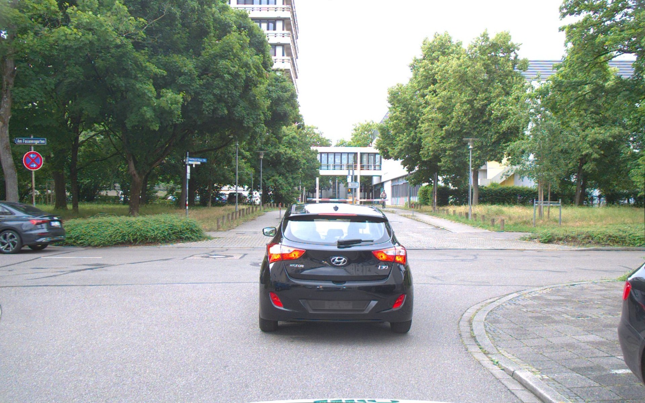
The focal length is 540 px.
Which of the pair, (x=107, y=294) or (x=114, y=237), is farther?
(x=114, y=237)

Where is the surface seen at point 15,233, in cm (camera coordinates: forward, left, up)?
(1469, 846, -90)

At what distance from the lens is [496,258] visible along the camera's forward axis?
14.4 m

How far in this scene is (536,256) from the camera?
15.1m

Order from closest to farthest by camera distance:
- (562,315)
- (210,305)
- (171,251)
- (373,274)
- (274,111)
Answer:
(373,274)
(562,315)
(210,305)
(171,251)
(274,111)

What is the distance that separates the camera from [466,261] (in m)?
13.6

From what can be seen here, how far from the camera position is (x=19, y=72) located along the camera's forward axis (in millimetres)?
18532

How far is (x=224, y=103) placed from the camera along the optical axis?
2375 centimetres

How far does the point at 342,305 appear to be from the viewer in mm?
5647

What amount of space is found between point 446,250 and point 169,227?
9322 mm

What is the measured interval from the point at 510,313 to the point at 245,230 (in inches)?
670

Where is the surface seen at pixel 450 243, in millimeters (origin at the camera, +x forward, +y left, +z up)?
(19053, -4330, -1513)

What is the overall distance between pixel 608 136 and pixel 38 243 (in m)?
33.6

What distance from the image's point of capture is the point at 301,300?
576 centimetres

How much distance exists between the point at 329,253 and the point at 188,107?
19395mm

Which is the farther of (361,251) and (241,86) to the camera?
(241,86)

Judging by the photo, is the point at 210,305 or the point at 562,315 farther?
the point at 210,305

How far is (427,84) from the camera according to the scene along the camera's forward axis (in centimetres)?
4256

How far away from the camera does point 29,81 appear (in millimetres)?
18866

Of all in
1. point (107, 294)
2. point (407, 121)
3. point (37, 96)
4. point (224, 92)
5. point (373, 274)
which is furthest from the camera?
point (407, 121)

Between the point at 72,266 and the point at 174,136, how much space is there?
53.4 feet

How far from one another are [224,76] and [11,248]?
10.6 m

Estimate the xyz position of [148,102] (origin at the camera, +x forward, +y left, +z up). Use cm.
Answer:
(2177, 719, 367)
